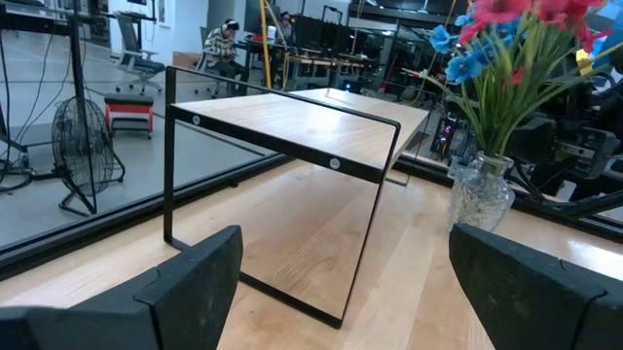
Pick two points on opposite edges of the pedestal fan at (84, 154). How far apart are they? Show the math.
Actual size ≈ 32.2 cm
Edge pixels: (54, 159), (113, 151)
Size in pixels = √((113 − 54)² + (159 − 151)²) = 60 px
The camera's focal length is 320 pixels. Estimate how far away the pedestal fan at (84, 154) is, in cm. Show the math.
Distance = focal length × actual size ÷ size in pixels = 320 × 32.2 ÷ 60 = 171.7 cm
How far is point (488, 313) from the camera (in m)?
0.09
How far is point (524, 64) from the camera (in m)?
0.33
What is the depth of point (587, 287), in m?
0.06
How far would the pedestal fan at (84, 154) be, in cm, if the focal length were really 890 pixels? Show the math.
Distance = focal length × actual size ÷ size in pixels = 890 × 32.2 ÷ 60 = 477.6 cm
